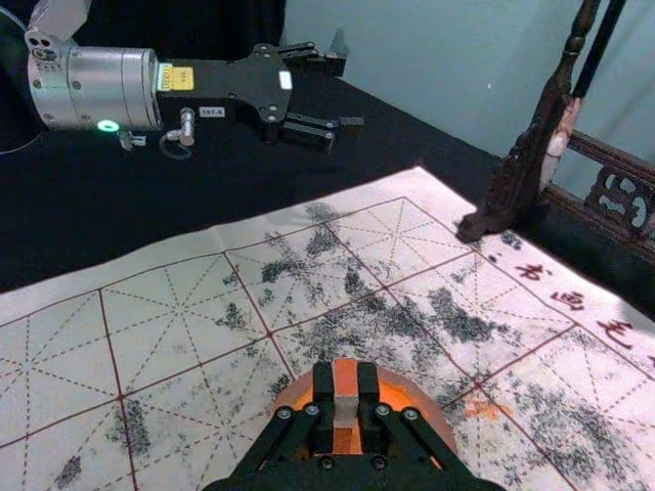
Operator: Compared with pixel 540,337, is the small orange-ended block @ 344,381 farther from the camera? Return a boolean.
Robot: false
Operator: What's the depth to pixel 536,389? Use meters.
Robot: 0.247 m from the camera.
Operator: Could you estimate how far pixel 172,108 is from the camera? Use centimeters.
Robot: 28.4 cm or so.
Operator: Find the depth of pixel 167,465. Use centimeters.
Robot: That's 21.2 cm.
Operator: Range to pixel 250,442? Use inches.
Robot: Roughly 8.8 in from the viewpoint.
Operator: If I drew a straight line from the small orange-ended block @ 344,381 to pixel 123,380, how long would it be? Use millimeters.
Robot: Close to 166 mm.
